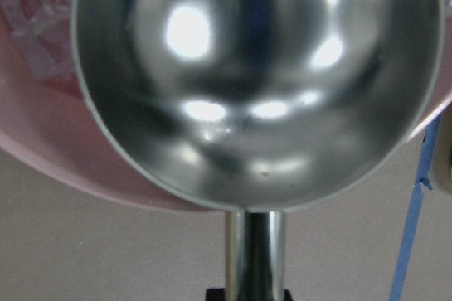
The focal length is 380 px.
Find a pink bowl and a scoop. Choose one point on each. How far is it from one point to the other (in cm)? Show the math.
Pink bowl: at (42, 125), depth: about 11.6 cm
Scoop: at (258, 74), depth: about 11.1 cm
Difference in the image plane: about 6.7 cm
Depth difference = 11.6 - 11.1 = 0.5 cm
Straight-line distance = sqrt(difference in the image plane^2 + depth difference^2) = sqrt(6.7^2 + 0.5^2) = 6.7 cm
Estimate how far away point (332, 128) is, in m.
0.109
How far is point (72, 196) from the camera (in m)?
0.209
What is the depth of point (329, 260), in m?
0.261
